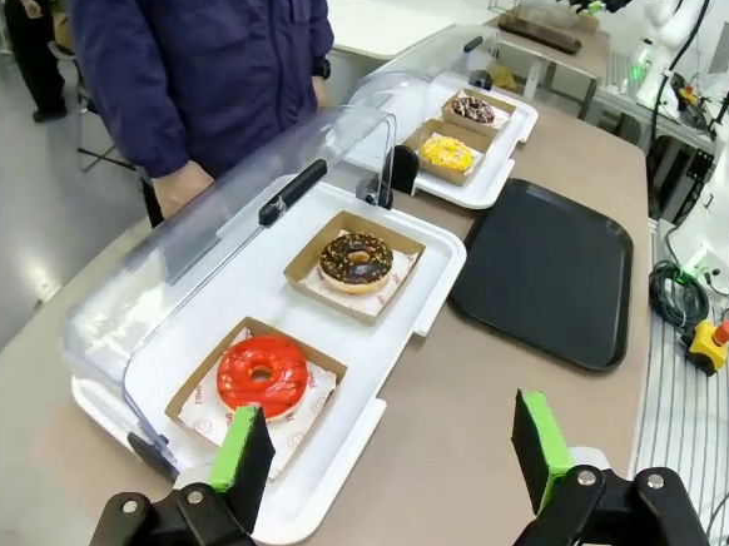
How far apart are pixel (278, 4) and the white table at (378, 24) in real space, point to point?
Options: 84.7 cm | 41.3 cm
84.7 cm
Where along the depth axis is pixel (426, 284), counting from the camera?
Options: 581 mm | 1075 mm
581 mm
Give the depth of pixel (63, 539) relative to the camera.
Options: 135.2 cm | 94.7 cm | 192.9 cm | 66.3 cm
94.7 cm
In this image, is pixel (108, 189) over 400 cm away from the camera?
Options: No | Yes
No
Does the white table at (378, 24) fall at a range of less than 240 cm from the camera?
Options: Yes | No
Yes
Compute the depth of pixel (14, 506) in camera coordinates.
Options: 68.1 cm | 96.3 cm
96.3 cm
